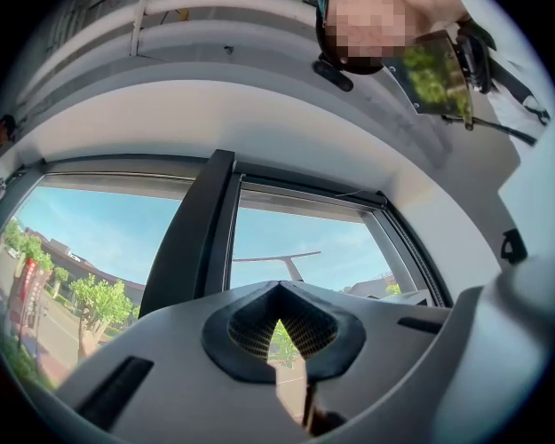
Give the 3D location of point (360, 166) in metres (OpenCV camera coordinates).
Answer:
(0.415, -0.278, 0.580)

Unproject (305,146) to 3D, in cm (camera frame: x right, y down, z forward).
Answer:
(11.5, -30.5, 49.4)

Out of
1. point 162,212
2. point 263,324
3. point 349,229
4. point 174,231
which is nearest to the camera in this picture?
point 263,324

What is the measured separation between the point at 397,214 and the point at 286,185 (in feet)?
2.109

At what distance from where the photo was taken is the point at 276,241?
0.527 meters

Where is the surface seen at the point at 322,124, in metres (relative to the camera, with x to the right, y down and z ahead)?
(0.173, -0.371, 0.428)

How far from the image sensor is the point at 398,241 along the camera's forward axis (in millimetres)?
541

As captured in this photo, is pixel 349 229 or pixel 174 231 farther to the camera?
pixel 349 229

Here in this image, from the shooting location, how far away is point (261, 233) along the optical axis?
0.524m

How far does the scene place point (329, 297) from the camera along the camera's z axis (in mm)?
76

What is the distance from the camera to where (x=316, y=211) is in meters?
0.670

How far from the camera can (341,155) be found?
20.96 inches

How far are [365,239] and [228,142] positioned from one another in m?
0.841

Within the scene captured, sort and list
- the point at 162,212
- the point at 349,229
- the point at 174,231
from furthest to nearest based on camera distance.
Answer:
the point at 349,229 > the point at 162,212 > the point at 174,231

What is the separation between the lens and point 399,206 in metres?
0.596

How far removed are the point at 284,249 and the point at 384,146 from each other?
0.689 metres

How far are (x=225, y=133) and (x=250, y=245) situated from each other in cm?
42.9

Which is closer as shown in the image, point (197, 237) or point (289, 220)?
point (197, 237)

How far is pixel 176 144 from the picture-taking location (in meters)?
0.406

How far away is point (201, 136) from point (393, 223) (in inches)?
38.29

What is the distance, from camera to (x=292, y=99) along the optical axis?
35.5 cm

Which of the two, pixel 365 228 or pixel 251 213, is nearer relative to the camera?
pixel 251 213

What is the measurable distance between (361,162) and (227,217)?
657mm
